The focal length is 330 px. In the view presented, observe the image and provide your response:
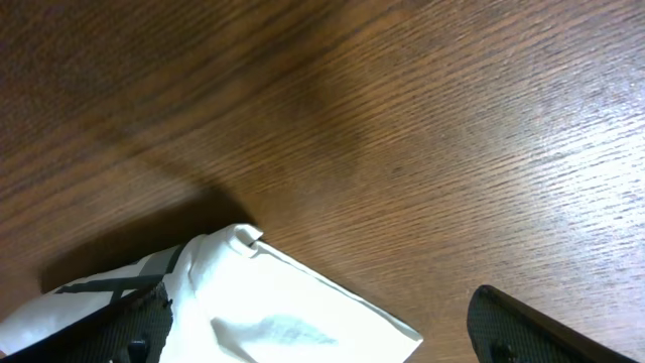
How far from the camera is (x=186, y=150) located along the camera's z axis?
0.503ft

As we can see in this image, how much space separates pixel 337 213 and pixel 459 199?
5.5cm

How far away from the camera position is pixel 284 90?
13.2 centimetres

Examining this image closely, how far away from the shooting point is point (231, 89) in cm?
13.5

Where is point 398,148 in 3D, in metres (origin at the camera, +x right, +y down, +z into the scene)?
(0.033, -0.013, 0.136)

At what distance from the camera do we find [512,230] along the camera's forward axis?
14.5cm

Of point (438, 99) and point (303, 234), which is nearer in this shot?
point (438, 99)

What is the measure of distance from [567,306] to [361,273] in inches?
4.00

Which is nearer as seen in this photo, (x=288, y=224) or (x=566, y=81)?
(x=566, y=81)

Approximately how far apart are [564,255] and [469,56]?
0.102 metres

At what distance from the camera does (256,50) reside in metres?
0.126

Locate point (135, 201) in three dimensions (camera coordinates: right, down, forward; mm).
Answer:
(-98, 11, 173)

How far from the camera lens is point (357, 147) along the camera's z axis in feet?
0.454

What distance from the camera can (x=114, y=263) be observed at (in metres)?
0.200

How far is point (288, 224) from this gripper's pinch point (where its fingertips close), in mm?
71

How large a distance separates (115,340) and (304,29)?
11.0cm

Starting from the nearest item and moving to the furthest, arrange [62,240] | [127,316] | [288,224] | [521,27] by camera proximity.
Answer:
[127,316], [521,27], [288,224], [62,240]

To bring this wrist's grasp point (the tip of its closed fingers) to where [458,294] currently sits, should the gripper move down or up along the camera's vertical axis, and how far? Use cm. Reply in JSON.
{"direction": "down", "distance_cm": 2.4}

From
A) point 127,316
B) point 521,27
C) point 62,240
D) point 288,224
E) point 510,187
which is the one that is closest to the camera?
point 127,316

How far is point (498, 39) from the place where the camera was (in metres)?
0.112

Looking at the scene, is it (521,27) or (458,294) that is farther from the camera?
(458,294)

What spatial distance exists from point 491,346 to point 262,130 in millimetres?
111

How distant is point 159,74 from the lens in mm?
137

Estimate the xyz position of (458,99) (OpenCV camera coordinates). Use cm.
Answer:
(5.2, -3.1, 12.3)

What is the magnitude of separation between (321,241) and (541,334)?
0.108 m

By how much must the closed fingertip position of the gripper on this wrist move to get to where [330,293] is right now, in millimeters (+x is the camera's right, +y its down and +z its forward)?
(6, 26, 79)

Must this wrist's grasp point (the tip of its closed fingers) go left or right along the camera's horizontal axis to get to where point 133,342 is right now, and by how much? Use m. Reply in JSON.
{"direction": "left", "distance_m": 0.044}
